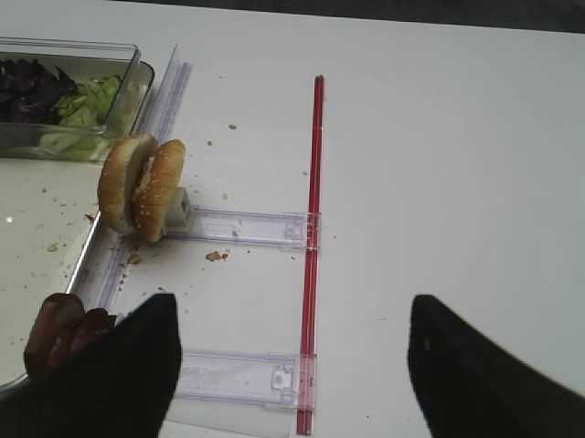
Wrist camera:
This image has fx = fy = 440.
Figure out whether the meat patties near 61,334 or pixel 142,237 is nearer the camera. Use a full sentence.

Checking pixel 142,237 against the meat patties near 61,334, the one with less depth is the meat patties near 61,334.

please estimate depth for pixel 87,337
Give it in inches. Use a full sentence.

Pixel 87,337 sits 11.3 in from the camera.

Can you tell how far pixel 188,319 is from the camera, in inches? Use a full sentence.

The range from the camera to pixel 188,319 is 14.0 in.

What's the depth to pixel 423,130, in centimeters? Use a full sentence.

The camera is separated from pixel 423,130 by 50.0 cm.

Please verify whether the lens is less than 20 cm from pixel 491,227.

no

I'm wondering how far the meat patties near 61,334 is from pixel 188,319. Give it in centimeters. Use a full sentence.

The distance of pixel 188,319 from the meat patties near 61,334 is about 9.5 cm.

